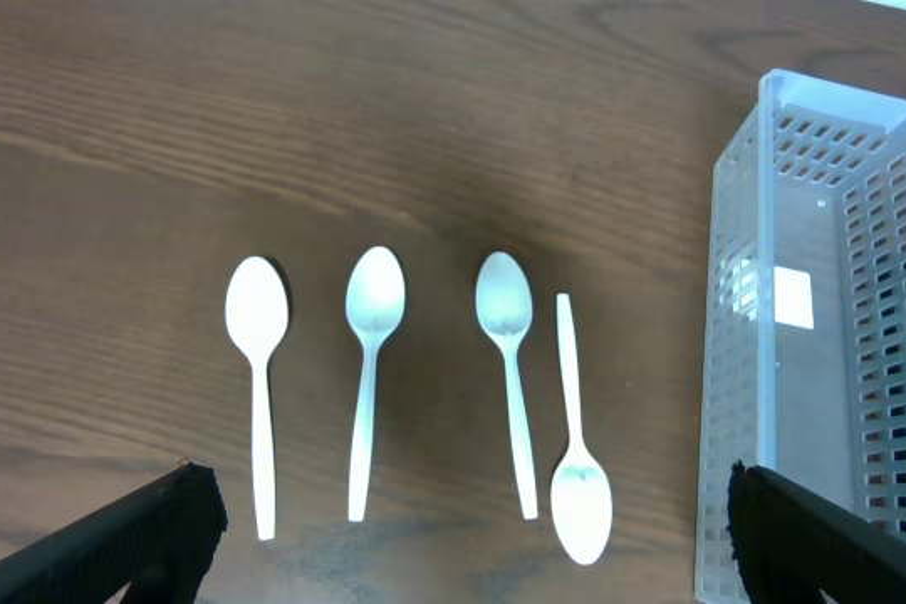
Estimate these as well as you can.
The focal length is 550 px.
Prompt: If the gripper were to line up with the white basket @ 851,380, would it shift left or right?
Response: right

Prompt: Robot, is the white plastic spoon @ 257,307 under 20 inches from your finger tips?
Response: yes

Prompt: Would moving the gripper 4 inches in its pointing direction leave it still before the white basket @ 851,380?
Response: yes

